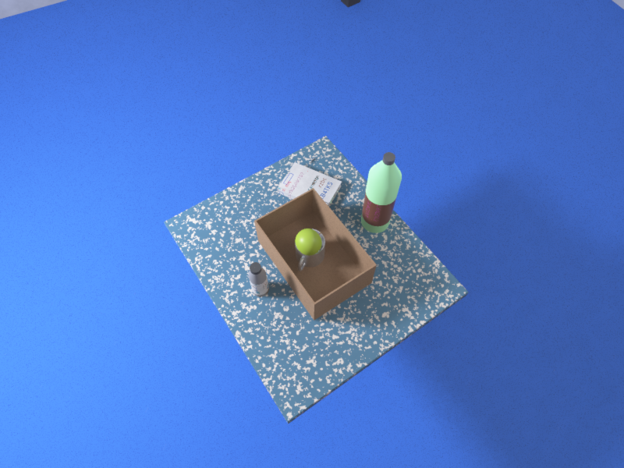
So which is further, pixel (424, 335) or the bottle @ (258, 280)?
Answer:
I think pixel (424, 335).
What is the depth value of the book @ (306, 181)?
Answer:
Roughly 4.9 ft from the viewpoint.
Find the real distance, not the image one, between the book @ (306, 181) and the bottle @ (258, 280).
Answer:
Straight line: 1.3 ft.
